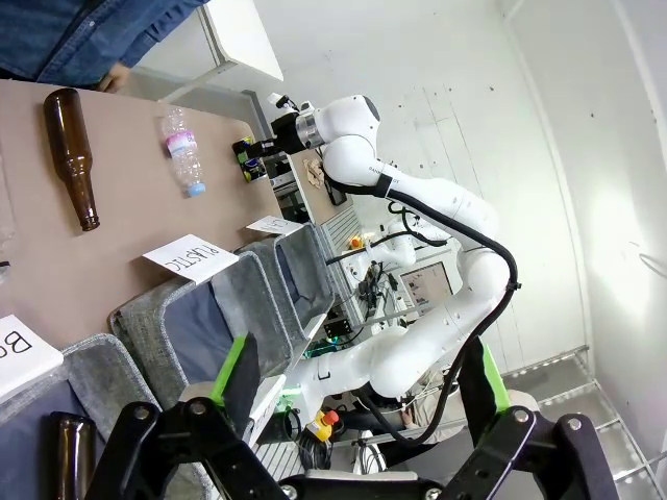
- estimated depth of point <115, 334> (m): 0.42
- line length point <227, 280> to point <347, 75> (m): 3.06
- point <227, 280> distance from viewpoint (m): 0.67
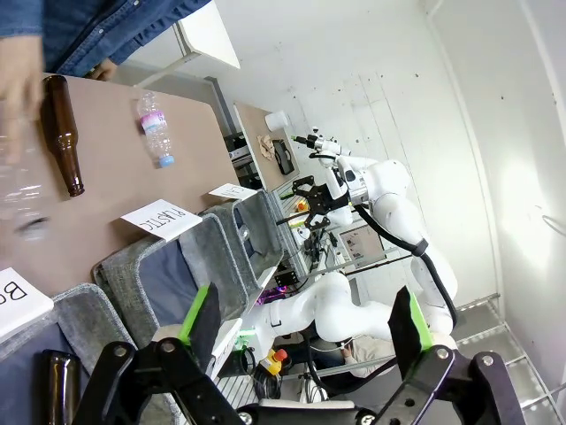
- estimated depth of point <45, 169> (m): 0.38
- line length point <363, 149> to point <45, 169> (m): 3.19
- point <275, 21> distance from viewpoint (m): 3.05
